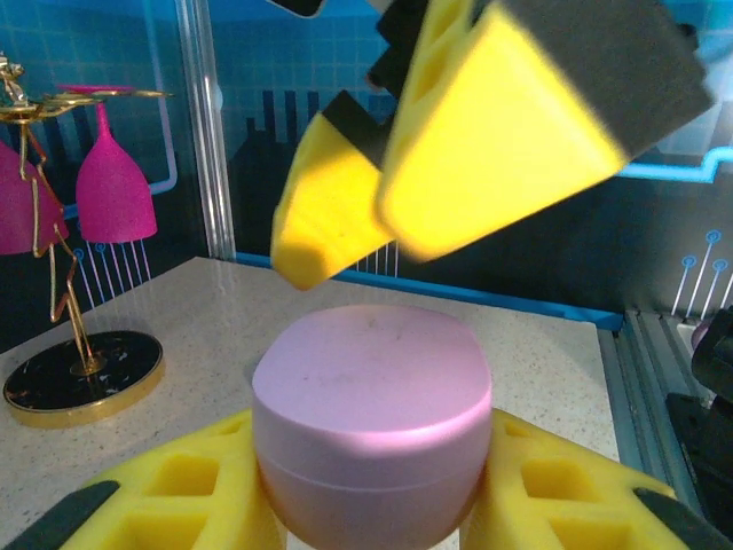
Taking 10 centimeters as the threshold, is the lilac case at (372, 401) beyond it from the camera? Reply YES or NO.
NO
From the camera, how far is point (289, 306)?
67.3 centimeters
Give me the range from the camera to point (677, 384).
50.2 centimeters
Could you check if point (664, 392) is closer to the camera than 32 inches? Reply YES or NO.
YES
